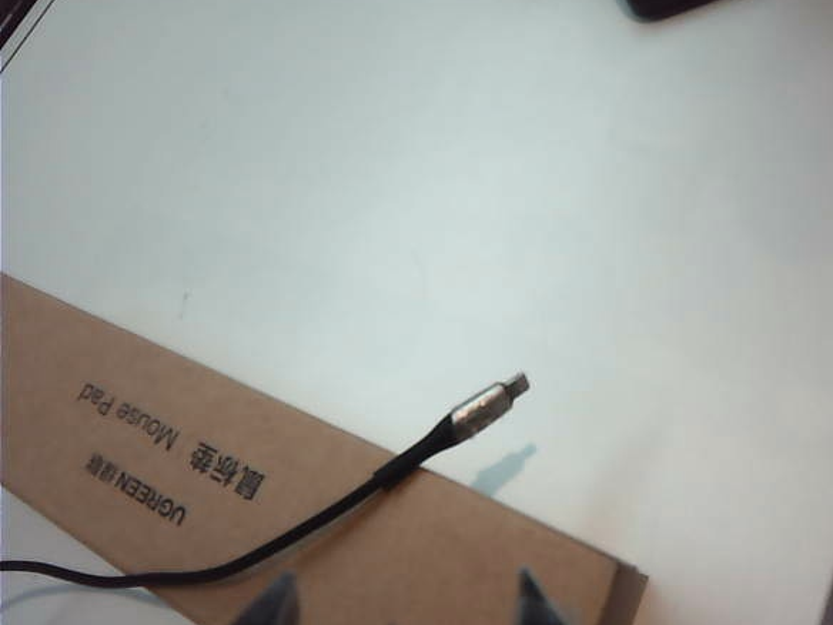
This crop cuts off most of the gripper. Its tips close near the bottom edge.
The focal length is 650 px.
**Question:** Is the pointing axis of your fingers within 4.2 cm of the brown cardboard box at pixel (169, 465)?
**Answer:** no

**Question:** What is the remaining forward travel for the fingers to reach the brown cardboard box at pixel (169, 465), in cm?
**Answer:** approximately 9.5 cm

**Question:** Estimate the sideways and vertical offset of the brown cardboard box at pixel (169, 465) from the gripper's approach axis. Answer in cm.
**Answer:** 8.7 cm to the left / 5.7 cm down

